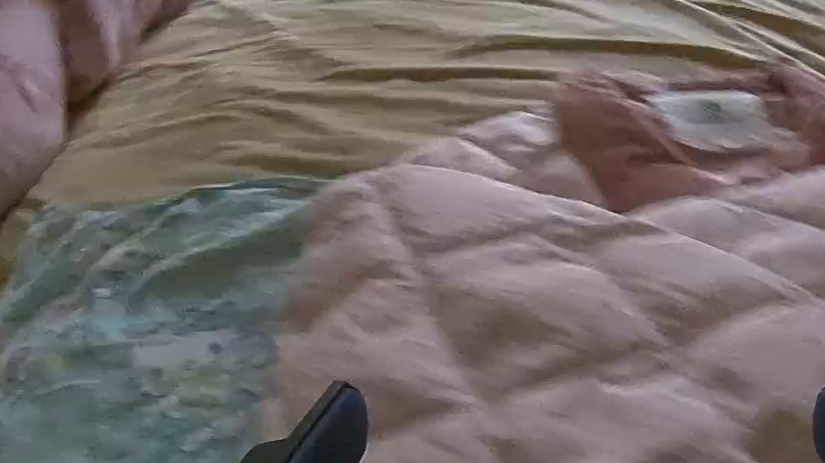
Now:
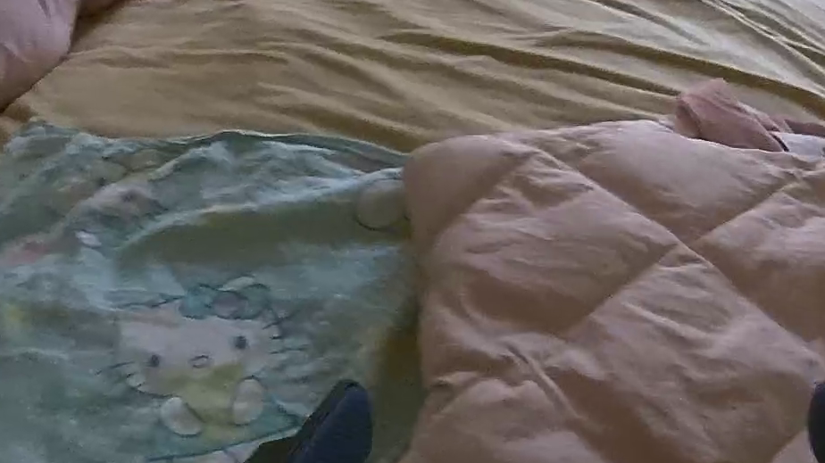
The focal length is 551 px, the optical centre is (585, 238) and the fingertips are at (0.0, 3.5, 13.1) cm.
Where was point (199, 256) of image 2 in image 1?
[185, 289]
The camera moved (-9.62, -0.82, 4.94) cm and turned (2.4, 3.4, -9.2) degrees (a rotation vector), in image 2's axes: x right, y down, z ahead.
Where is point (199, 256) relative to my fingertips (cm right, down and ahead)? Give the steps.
In image 1: (185, 289)
Lens distortion: too large to triangulate
Estimated depth ≈ 24.3 cm
Right of the camera ≈ -20.7 cm
Down from the camera ≈ 1.0 cm
Offset = (right, down, depth) - fingertips = (-20.7, 1.0, 24.3) - (0.0, 3.5, 13.1) = (-20.7, -2.5, 11.2) cm
Between the fingers? no
